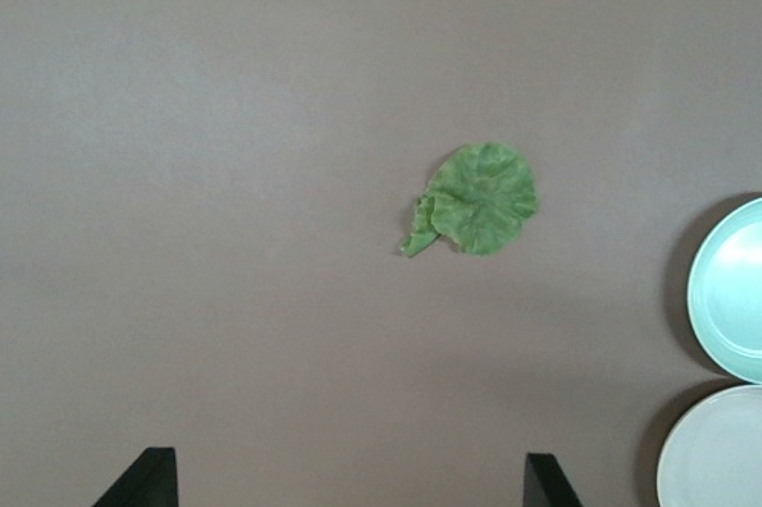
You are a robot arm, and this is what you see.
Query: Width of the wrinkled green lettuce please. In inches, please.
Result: 4.7
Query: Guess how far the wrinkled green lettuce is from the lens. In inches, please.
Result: 23.5
